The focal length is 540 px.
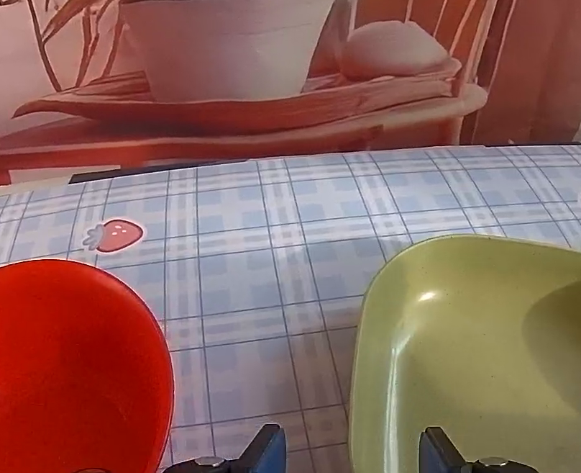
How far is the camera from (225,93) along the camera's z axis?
1.255ft

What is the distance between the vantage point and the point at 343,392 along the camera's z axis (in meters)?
0.203

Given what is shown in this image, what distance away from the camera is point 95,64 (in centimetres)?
35.1

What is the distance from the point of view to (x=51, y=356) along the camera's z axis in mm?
191

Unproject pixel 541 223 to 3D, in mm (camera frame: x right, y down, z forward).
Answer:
(136, -10, 272)

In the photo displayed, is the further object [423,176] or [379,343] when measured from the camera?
[423,176]

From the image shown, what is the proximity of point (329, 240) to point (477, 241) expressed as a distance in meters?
0.074

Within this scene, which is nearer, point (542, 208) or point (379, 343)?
point (379, 343)

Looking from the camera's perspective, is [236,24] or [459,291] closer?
[459,291]

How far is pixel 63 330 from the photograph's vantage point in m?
0.187

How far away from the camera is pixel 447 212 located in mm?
277

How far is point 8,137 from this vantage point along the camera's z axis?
1.237 feet

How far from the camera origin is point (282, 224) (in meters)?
0.271

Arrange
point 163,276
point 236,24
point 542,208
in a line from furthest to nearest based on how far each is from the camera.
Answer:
point 236,24 → point 542,208 → point 163,276

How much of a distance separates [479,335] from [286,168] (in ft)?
0.480

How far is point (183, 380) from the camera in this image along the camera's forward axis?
20.8 centimetres

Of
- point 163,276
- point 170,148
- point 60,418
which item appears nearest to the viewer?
point 60,418

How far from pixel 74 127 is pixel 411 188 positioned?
25.5 cm

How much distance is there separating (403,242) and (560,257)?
77mm

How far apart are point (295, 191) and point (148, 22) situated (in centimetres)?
16.3

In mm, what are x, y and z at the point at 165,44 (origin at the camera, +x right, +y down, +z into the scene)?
(-88, -133, 349)

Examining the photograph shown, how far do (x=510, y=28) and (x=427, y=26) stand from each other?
0.251 feet

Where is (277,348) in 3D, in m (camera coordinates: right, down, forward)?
(-0.006, 0.046, 0.219)
